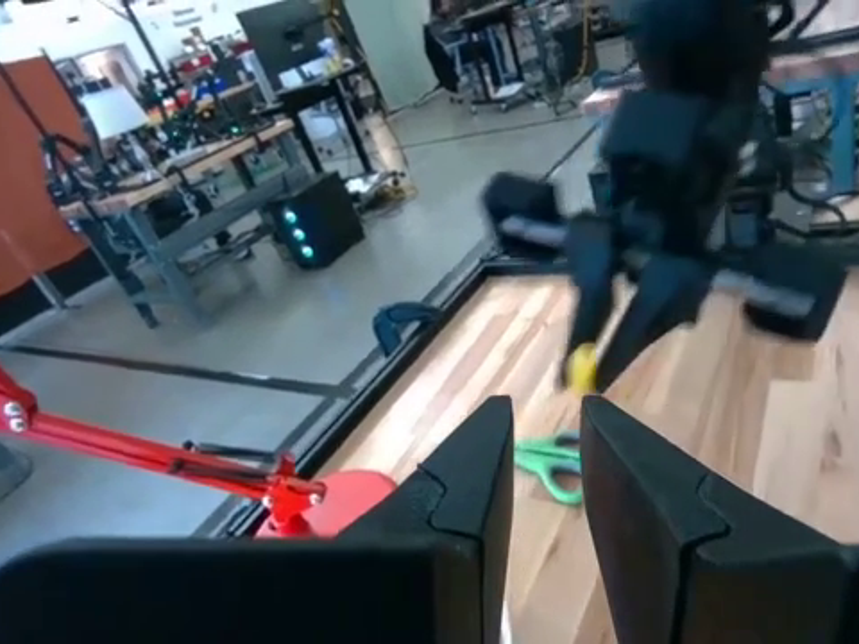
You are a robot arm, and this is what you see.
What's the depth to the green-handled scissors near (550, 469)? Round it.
50 cm

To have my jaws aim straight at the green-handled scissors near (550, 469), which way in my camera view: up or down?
down

